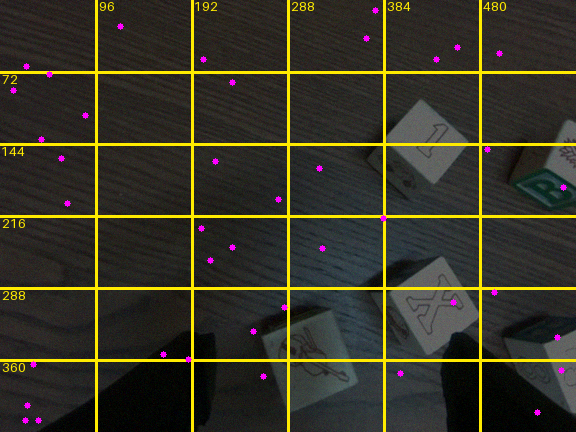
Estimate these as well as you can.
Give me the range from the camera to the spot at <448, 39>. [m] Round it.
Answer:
0.22 metres.
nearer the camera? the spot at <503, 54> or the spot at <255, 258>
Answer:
The spot at <255, 258>.
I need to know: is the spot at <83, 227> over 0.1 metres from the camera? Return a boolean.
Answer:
True
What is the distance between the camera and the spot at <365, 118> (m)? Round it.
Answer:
0.21 metres.
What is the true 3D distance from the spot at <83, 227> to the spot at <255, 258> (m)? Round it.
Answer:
0.08 metres.
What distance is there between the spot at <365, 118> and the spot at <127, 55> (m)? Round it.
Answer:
0.13 metres.
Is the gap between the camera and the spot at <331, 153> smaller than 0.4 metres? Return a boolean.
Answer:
True
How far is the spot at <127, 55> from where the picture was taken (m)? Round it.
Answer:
0.20 metres.
